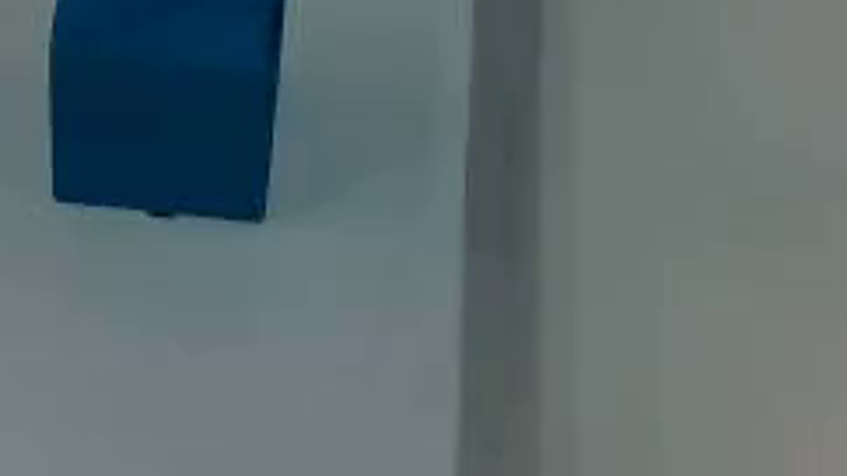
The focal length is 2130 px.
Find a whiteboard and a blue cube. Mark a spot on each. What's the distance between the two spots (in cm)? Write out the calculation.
Whiteboard: at (498, 355), depth ~ 45.9 cm
Blue cube: at (173, 57), depth ~ 44.3 cm
Offset across the image ~ 9.4 cm
Depth offset = 45.9 - 44.3 = 1.6 cm
Straight-line distance = sqrt(offset across the image**2 + depth offset**2) = sqrt(9.4**2 + 1.6**2) = 9.5 cm
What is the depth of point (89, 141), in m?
0.464
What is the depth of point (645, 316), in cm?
47.0
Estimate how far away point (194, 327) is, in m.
0.461
